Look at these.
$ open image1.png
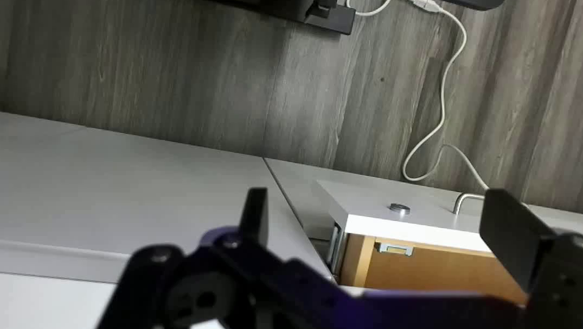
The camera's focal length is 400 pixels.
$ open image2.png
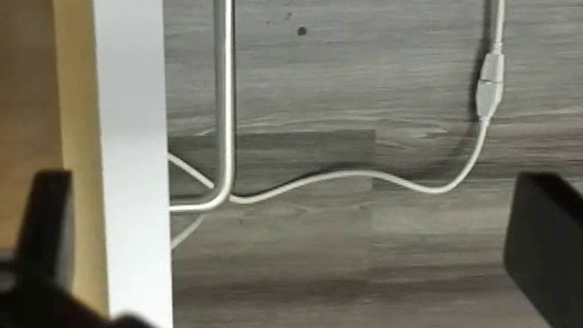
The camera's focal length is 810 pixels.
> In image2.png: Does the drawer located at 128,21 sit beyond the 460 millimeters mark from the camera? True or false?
false
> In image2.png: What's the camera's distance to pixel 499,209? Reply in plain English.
Along the camera's viewing axis, pixel 499,209 is 1206 millimeters out.
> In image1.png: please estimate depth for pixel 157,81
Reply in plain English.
The distance from the camera to pixel 157,81 is 1112 millimeters.
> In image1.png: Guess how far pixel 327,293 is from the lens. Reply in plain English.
The camera sees pixel 327,293 at a depth of 87 millimeters.
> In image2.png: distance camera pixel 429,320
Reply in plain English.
Measured from the camera, pixel 429,320 is 1243 millimeters away.
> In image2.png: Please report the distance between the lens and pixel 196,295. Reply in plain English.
The photo places pixel 196,295 at a depth of 1152 millimeters.
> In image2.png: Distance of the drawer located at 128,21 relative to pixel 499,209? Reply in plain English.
The vector from pixel 499,209 to the drawer located at 128,21 has a length of 1057 millimeters.
